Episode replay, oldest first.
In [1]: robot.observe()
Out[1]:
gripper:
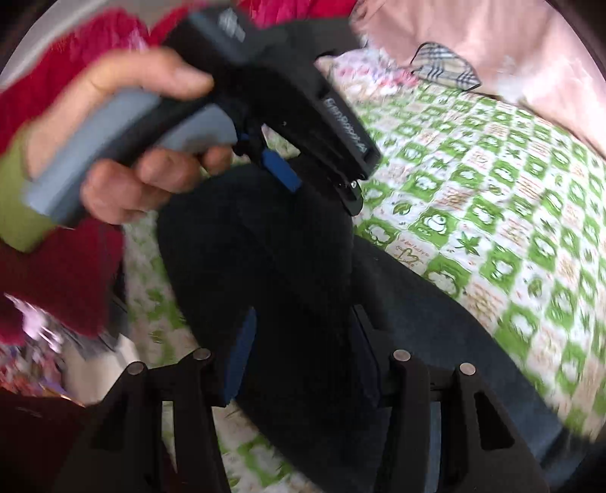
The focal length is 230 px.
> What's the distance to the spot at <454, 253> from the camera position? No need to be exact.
18 cm.
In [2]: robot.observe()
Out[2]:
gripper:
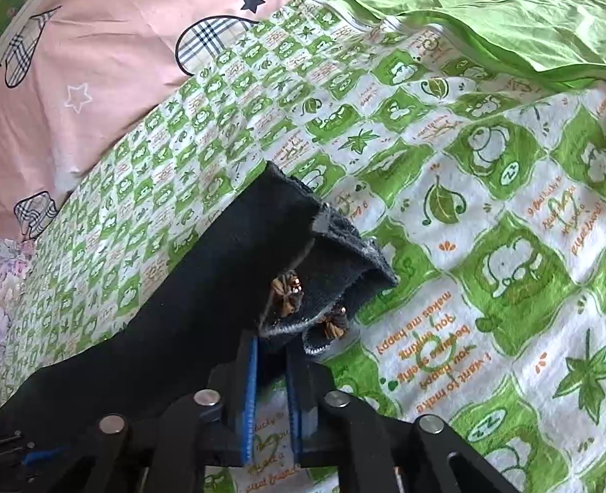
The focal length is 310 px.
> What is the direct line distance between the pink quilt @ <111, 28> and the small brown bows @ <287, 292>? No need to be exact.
58 cm.
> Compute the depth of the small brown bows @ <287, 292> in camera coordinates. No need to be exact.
11 cm.
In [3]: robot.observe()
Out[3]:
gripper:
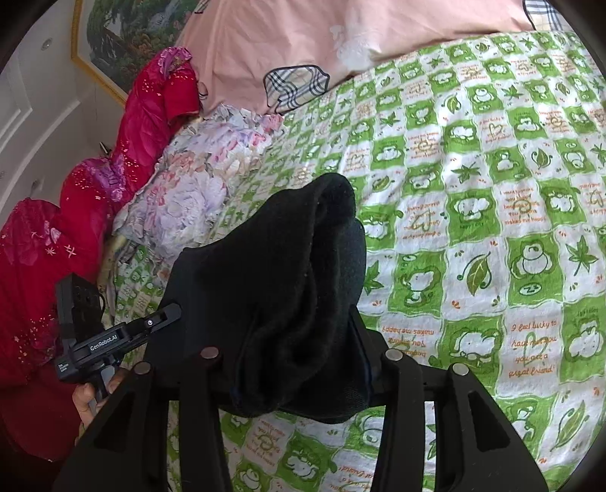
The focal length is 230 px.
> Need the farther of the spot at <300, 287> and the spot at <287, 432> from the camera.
The spot at <287, 432>.
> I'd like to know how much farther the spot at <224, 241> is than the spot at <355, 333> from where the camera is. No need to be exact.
6 cm.
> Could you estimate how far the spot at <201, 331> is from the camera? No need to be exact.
15 cm.
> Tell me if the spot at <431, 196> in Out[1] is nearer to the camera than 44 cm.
Yep.
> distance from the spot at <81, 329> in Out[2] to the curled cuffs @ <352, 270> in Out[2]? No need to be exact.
34 cm.
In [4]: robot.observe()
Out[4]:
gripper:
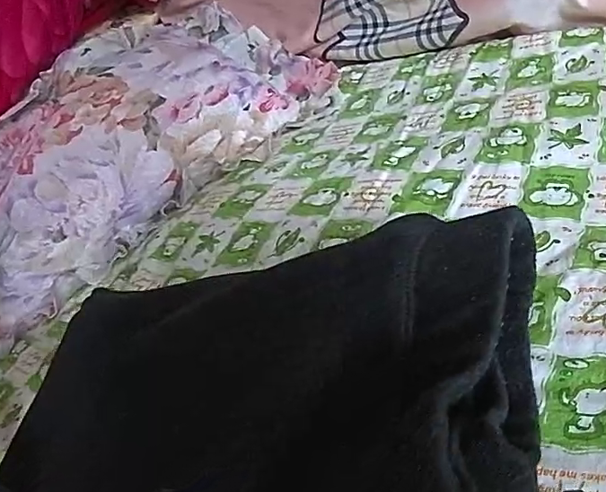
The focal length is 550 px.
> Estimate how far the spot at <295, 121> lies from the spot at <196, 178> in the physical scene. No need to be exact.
11 cm.
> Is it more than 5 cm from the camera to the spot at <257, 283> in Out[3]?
Yep.
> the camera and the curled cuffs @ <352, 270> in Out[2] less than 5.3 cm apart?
Nope.
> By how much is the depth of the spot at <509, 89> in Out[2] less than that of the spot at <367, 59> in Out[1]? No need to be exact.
23 cm.
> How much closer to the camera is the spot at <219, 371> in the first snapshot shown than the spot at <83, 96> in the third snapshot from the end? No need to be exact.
34 cm.
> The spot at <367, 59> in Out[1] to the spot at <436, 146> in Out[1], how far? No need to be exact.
33 cm.
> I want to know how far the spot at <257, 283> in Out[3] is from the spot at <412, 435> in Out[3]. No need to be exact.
10 cm.
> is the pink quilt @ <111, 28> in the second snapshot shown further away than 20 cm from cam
Yep.
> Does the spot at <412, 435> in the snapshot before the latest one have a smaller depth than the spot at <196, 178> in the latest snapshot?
Yep.
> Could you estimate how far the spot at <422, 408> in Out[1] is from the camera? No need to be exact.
5 cm.
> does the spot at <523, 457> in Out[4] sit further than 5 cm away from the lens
Yep.
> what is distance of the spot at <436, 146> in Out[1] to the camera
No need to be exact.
26 cm.
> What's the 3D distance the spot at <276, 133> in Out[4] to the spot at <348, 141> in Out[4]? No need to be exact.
11 cm.
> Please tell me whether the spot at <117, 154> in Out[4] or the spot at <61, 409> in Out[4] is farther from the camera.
The spot at <117, 154> in Out[4].
